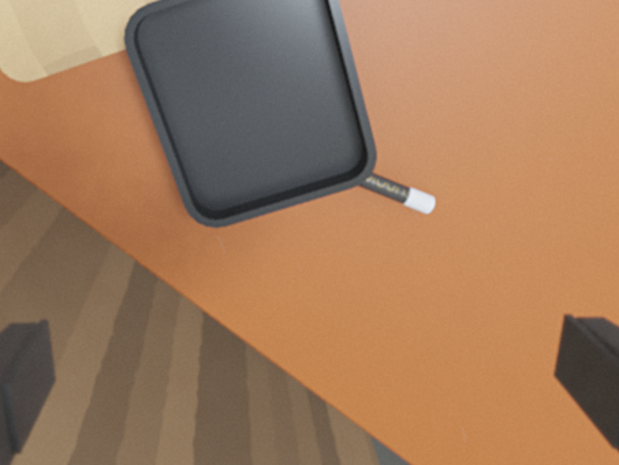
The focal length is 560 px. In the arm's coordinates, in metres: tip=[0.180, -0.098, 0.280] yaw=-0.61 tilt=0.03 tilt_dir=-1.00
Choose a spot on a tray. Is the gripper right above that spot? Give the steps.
Tray: at (253, 90)
Going straight down, the gripper lands at: (250, 103)
Error right in the image ≈ 0.002 m
Error up in the image ≈ 0.006 m
Image right, in the arm's axes = (cos(yaw), sin(yaw)) = (cos(-0.61), sin(-0.61)) = (0.820, -0.573)
Image up, in the arm's axes = (-sin(yaw), cos(yaw)) = (0.573, 0.820)
Move = error right · image right + error up · image up = 0.002 · (0.820, -0.573) + 0.006 · (0.573, 0.820) = (0.005, 0.004) m
Goal = tip + move = (0.180, -0.098) + (0.005, 0.004) = (0.185, -0.094) m
Length of the move = √(0.005² + 0.004²) = 0.006 m
Lined up (within 0.02 m)? 0.006 < 0.02, so yes
